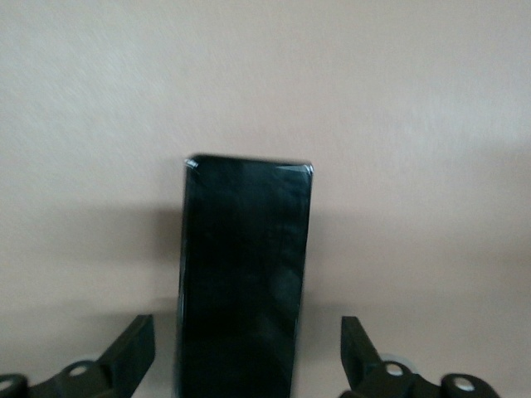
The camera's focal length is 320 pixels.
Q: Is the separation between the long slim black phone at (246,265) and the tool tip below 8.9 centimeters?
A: yes
